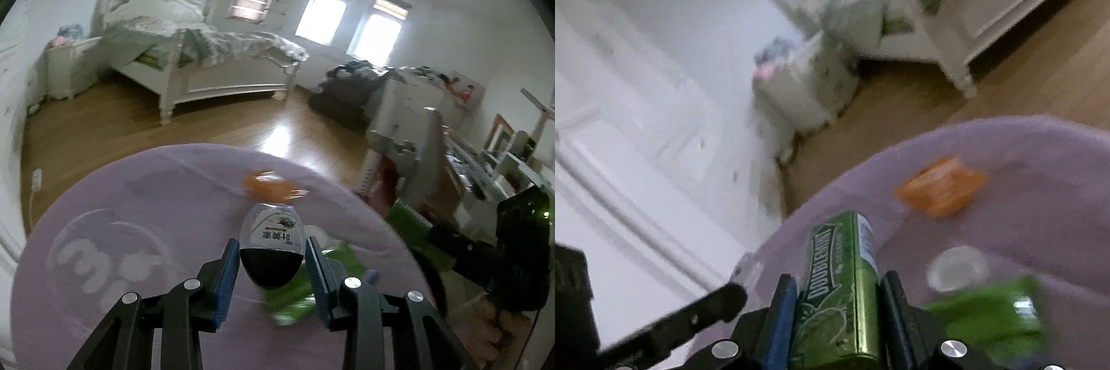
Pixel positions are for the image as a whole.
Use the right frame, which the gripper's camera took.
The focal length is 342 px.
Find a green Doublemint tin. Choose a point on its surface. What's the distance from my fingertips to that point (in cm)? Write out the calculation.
Where the fingertips would meet: pixel (836, 297), depth ≈ 12.9 cm
Green Doublemint tin: pixel (839, 305), depth ≈ 10.8 cm
Ahead = object depth − fingertip depth = 10.8 − 12.9 = -2.1 cm
Right of the fingertips ≈ 0.1 cm
Down from the fingertips ≈ -0.3 cm
Straight-line distance = √(ahead² + right² + down²) = √((-2.1)² + 0.1² + (-0.3)²) = 2.1 cm
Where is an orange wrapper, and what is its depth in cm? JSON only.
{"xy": [943, 188], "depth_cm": 28.9}
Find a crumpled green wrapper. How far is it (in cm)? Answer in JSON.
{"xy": [992, 322], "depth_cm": 18.3}
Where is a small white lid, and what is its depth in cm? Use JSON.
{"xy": [958, 269], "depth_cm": 23.6}
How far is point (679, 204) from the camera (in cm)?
97.4
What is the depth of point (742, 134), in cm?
229.6
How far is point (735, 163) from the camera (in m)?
1.742
